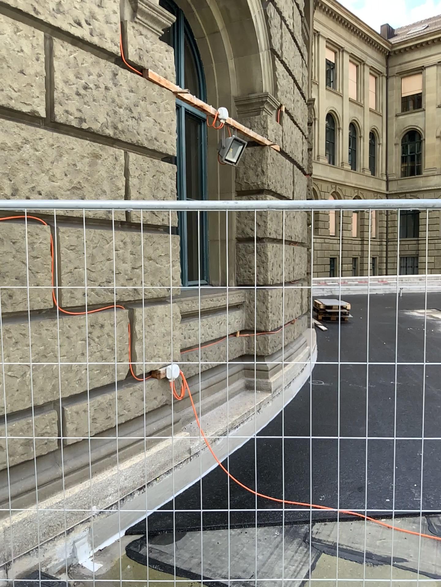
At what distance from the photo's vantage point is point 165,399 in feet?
11.6

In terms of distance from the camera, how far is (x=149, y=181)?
3.35 metres

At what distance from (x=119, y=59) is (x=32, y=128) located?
0.86 meters

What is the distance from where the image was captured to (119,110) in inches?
121

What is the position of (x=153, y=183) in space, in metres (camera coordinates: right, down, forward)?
(-0.47, -0.75, 3.40)

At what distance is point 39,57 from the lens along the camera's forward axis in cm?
257

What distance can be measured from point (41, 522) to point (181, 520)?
4.58ft

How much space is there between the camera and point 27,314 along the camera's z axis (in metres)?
2.28

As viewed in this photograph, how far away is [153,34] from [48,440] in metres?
2.76

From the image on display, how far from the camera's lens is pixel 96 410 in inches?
118

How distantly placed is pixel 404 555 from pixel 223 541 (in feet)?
3.46

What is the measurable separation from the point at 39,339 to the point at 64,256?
461 mm

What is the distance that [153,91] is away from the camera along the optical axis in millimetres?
3348

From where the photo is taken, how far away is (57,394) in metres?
2.65

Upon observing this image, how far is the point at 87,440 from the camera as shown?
115 inches

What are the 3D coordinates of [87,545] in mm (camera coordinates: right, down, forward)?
(-768, 1457, 2811)

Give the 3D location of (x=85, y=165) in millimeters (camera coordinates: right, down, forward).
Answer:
(-784, -729, 2820)
